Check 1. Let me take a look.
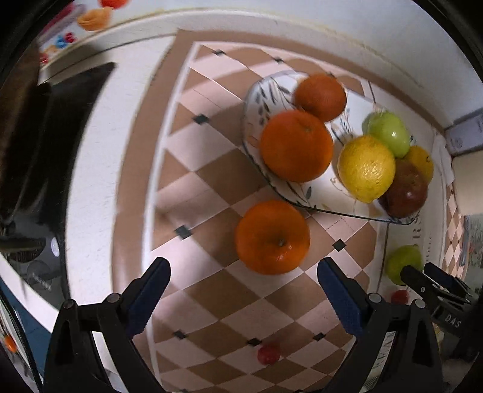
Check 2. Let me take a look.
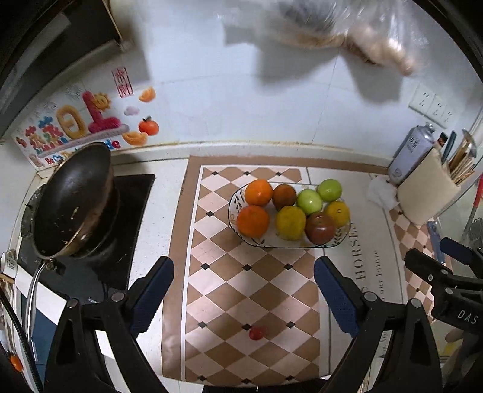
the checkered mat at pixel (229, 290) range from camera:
12.9 inches
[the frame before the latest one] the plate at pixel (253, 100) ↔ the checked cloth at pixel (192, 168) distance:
3.6 inches
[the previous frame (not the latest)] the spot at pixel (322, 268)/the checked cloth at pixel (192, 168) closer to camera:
The spot at pixel (322, 268)
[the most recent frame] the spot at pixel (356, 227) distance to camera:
15.4 inches
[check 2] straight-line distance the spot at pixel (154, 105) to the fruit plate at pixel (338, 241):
20.6 inches
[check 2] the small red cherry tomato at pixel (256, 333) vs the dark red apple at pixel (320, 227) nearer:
The small red cherry tomato
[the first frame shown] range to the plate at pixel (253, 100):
6.3 inches
